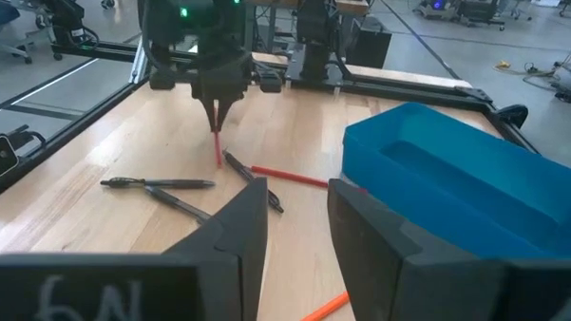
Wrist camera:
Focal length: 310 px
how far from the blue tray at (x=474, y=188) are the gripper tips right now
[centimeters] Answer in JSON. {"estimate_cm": 44.1}
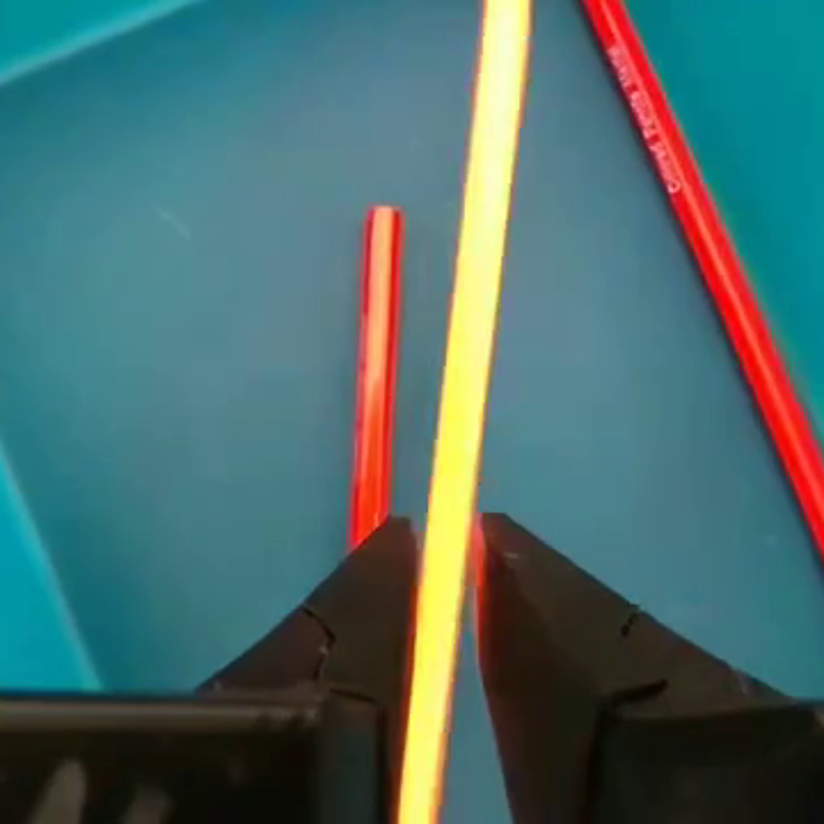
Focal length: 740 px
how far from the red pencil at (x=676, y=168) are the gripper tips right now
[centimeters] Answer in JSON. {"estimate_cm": 10.2}
